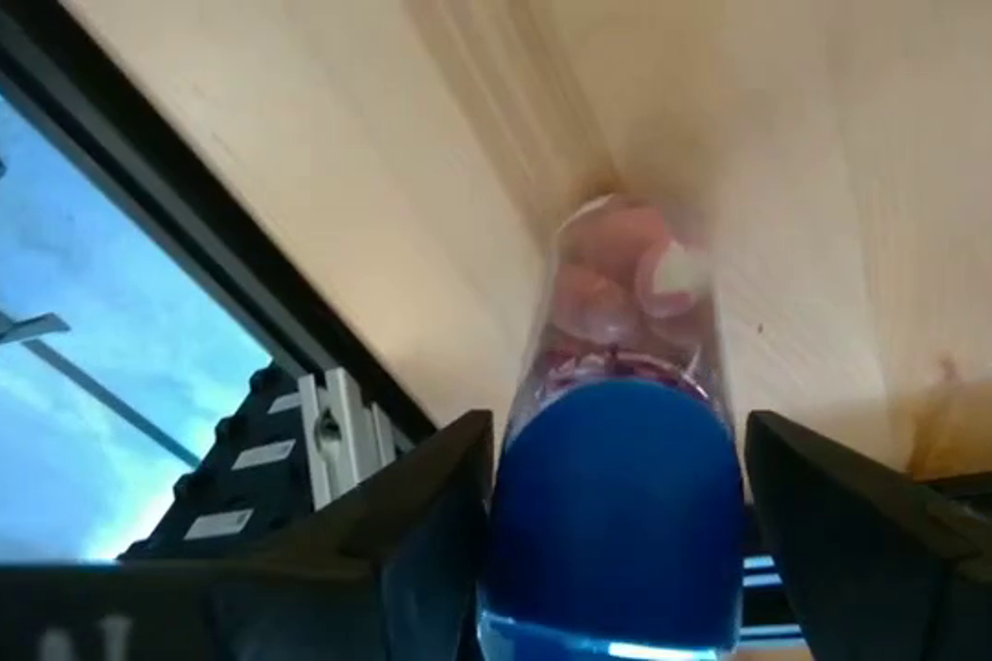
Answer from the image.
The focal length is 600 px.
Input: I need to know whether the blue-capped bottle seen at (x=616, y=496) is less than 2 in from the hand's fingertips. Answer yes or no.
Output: Yes
